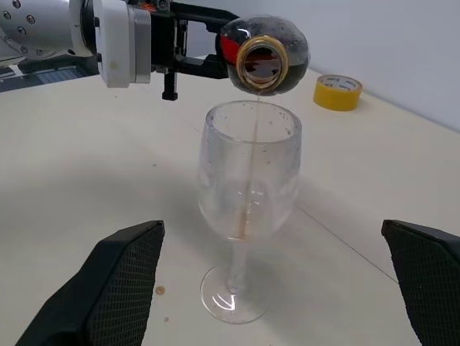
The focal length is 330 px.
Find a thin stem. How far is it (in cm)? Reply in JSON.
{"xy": [237, 284], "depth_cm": 30.6}
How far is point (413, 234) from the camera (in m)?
0.086
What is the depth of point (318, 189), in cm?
43.8
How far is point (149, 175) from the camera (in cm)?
43.6
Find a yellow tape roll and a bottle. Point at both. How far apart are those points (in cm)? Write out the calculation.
Yellow tape roll: pixel (337, 93), depth ≈ 62.7 cm
Bottle: pixel (283, 56), depth ≈ 20.3 cm
Offset across the image ≈ 19.6 cm
Depth offset = 62.7 - 20.3 = 42.4 cm
Total distance = √(offset across the image² + depth offset²) = √(19.6² + 42.4²) = 46.7 cm
